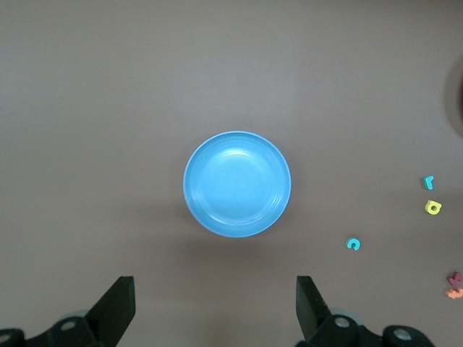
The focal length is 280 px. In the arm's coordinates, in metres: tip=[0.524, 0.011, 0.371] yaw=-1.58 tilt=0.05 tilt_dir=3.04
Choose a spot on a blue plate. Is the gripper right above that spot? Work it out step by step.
Blue plate: at (236, 178)
Spot straight below the gripper: (229, 181)
Gap right in the image ≈ 0.014 m
Gap up in the image ≈ 0.004 m
Image right, in the arm's axes = (cos(yaw), sin(yaw)) = (cos(-1.58), sin(-1.58)) = (-0.009, -1.000)
Image up, in the arm's axes = (-sin(yaw), cos(yaw)) = (1.000, -0.009)
Move = gap right * image right + gap up * image up = 0.014 * (-0.009, -1.000) + 0.004 * (1.000, -0.009) = (0.004, -0.014) m
New position = tip + move = (0.524, 0.011) + (0.004, -0.014) = (0.528, -0.003) m
Distance to move = sqrt(0.004^2 + (-0.014)^2) = 0.015 m
Lined up (within 0.02 m)? 0.015 < 0.02, so yes
